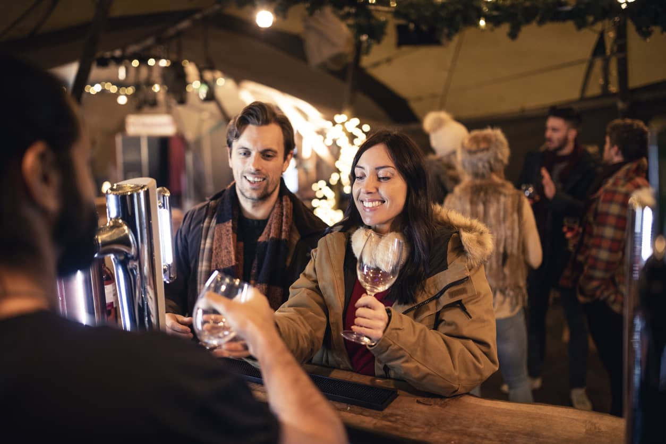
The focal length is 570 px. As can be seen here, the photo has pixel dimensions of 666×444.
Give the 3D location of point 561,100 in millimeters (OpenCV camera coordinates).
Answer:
(2328, -1241, 5832)

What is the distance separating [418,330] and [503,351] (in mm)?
2036

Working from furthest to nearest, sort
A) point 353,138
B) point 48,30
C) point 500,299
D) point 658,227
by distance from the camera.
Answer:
point 353,138 > point 48,30 > point 500,299 > point 658,227

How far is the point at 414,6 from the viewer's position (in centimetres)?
448

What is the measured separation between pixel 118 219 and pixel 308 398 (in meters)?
0.66

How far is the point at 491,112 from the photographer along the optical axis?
259 inches

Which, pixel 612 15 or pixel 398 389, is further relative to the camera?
pixel 612 15

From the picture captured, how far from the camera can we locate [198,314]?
1.29 metres

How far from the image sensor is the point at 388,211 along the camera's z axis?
79.7 inches

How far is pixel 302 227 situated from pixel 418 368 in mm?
1075

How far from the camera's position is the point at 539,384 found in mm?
4316

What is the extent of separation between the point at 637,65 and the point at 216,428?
16.4 ft

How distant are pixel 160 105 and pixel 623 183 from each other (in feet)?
37.5

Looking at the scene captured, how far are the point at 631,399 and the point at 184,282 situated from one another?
1929 millimetres

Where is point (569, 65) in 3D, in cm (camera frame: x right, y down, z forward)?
(233, -155, 565)

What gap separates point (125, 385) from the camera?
81 cm

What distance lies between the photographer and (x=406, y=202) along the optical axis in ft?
6.75

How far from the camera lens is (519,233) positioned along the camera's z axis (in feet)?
11.6

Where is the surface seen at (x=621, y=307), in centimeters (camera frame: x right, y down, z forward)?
(181, 54, 358)

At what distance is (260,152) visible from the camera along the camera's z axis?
8.11ft

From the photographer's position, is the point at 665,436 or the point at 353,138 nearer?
the point at 665,436

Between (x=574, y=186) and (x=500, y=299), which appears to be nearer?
(x=500, y=299)

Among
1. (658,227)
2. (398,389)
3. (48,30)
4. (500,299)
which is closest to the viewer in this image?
(658,227)
